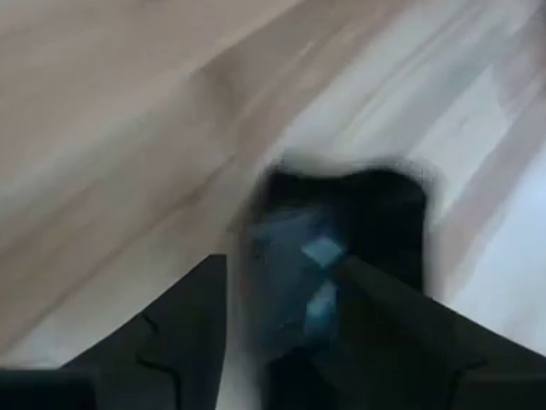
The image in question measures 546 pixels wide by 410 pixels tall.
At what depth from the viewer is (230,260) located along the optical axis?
16.6 cm

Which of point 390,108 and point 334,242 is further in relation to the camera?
point 390,108

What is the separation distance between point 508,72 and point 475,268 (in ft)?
0.400

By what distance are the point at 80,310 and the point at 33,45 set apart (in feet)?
0.251

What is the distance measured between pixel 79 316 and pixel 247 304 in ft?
0.194

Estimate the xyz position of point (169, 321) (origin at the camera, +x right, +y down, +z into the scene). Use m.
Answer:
(-0.016, 0.018, 0.071)

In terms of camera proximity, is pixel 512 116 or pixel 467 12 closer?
pixel 467 12

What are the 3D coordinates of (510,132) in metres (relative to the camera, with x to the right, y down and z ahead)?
(0.146, -0.045, 0.295)

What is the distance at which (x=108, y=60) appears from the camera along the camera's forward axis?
5.32 inches

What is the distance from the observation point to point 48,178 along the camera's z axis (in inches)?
4.95

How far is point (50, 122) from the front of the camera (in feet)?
0.412

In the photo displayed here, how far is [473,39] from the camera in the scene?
0.265 m

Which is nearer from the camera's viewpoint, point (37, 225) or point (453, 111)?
point (37, 225)

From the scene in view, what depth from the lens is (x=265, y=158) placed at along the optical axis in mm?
174

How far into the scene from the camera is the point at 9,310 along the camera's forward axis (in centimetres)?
12.1

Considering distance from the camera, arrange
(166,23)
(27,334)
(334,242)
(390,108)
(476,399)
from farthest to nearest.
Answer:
(390,108), (334,242), (166,23), (27,334), (476,399)

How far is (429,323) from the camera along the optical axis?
0.074 metres

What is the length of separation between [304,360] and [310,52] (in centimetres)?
11.8

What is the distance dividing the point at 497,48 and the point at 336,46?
0.140 m

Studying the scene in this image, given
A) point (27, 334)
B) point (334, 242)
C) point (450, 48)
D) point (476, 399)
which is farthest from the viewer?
point (450, 48)

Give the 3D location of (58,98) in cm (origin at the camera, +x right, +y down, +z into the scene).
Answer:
(-6.1, -3.0, 12.6)

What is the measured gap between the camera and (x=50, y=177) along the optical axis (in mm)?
126

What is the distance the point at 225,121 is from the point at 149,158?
32 millimetres
